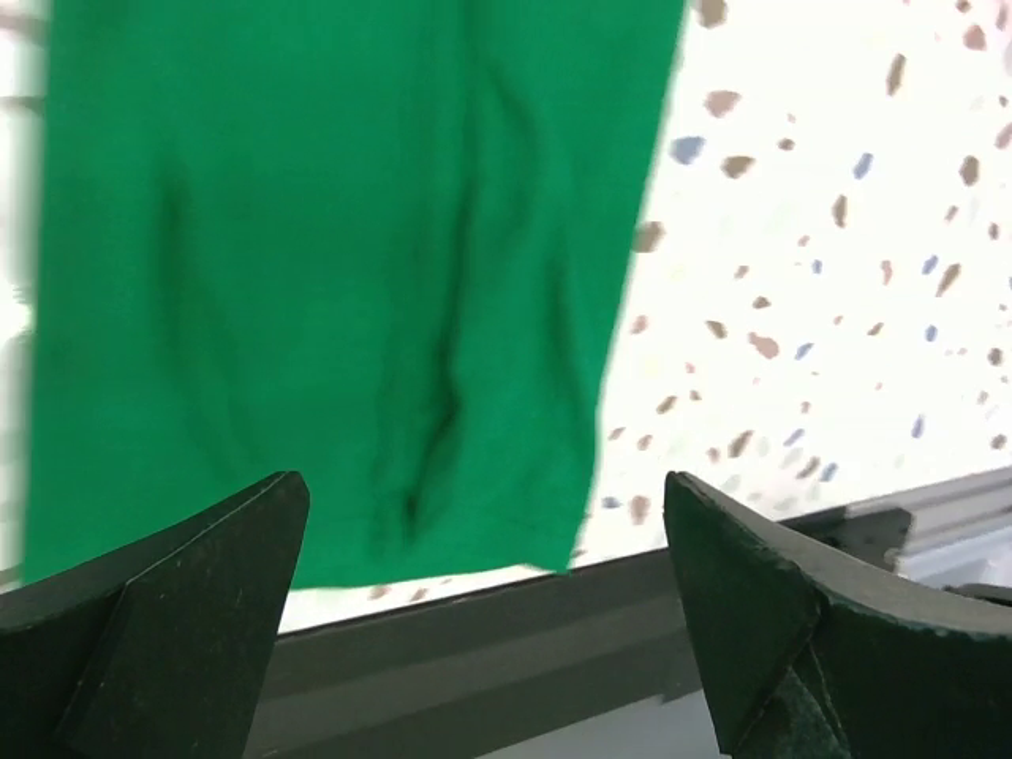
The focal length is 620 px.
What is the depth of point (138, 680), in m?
0.08
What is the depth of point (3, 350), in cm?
19.3
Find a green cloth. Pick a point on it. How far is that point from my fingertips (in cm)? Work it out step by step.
Where the fingertips would meet: pixel (482, 486), depth: about 14.8 cm
Green cloth: pixel (339, 222), depth: about 21.8 cm
Ahead = object depth - fingertip depth = 21.8 - 14.8 = 7.0 cm
Right of the fingertips: about -5.5 cm
Down from the fingertips: about -8.2 cm
Straight-line distance = sqrt(ahead^2 + right^2 + down^2) = sqrt(7.0^2 + (-5.5)^2 + (-8.2)^2) = 12.1 cm
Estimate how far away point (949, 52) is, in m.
0.33
